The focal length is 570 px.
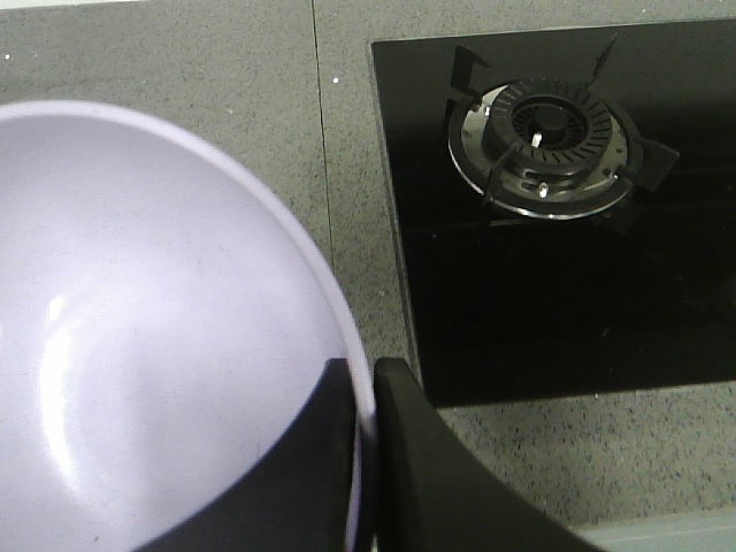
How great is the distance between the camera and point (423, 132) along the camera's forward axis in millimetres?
551

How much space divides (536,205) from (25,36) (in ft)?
1.93

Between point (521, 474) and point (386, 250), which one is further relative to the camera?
point (386, 250)

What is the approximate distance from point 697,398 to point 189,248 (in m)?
0.40

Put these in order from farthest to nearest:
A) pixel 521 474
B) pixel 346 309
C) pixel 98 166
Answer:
pixel 521 474 > pixel 98 166 > pixel 346 309

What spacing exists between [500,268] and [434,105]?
19.8cm

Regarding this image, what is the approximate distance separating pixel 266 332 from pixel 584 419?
1.060ft

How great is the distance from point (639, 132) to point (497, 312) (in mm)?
247

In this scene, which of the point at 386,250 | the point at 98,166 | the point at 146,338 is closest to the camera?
the point at 98,166

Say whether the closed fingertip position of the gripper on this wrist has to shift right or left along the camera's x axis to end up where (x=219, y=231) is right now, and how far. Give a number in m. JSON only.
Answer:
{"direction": "left", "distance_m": 0.037}

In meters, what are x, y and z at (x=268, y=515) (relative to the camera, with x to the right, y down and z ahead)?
(-0.011, 0.029, 0.064)

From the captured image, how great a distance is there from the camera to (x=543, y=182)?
0.50m

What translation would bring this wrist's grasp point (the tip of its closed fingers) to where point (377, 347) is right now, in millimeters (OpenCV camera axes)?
(8, 39, 310)

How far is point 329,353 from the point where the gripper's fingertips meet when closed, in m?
0.02

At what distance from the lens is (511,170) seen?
1.657 ft

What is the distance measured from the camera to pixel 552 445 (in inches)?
15.38

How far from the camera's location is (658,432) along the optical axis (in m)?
0.39

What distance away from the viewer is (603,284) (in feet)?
1.50

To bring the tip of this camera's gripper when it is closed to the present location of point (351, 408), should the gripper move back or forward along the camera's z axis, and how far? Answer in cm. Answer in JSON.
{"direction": "back", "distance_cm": 2.6}

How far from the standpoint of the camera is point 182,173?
134 mm

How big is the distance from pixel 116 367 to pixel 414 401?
10.0 centimetres

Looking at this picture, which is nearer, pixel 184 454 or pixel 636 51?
pixel 184 454

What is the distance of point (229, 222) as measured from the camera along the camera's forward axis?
0.14 metres

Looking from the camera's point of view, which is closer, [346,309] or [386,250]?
[346,309]

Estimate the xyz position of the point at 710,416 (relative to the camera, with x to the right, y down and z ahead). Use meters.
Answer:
(0.239, 0.112, 0.401)

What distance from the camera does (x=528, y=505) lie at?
6.9 centimetres

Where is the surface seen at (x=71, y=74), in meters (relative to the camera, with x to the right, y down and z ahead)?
(-0.312, -0.193, 0.608)
